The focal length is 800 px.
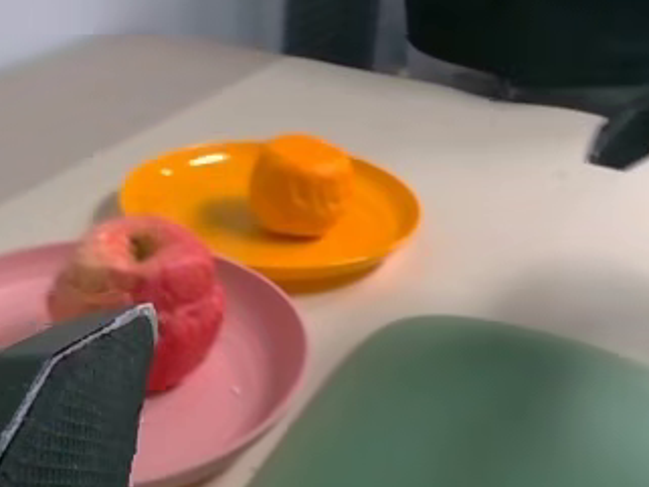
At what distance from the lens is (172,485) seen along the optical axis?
300 millimetres

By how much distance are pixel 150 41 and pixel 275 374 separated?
25.01 inches

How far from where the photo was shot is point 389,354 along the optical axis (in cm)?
40.8

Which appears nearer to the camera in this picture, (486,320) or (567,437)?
(567,437)

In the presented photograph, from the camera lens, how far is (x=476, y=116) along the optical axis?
2.743 ft

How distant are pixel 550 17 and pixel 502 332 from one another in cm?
53.2

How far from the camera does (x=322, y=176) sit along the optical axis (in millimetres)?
486

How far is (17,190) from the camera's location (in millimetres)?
547

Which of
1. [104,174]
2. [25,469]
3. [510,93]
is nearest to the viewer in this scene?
[25,469]

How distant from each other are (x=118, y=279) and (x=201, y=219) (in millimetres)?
192

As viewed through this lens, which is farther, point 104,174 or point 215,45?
point 215,45

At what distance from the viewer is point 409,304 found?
0.459m

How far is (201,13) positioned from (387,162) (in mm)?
519

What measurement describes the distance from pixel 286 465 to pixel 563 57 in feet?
2.204

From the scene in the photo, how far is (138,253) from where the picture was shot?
1.162ft

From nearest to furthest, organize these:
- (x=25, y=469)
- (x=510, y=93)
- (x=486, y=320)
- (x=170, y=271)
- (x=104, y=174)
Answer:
1. (x=25, y=469)
2. (x=170, y=271)
3. (x=486, y=320)
4. (x=104, y=174)
5. (x=510, y=93)

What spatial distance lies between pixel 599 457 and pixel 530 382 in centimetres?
5.7

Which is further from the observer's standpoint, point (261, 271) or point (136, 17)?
point (136, 17)

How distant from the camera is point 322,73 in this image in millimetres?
889

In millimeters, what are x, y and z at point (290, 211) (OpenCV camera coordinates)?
(-20, -19, 489)

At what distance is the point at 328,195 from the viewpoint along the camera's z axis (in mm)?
491

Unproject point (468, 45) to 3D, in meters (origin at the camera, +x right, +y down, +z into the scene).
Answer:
(0.162, -0.223, 0.895)

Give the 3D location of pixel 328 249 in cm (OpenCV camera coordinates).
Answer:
(0.3, 0.4, 50.0)
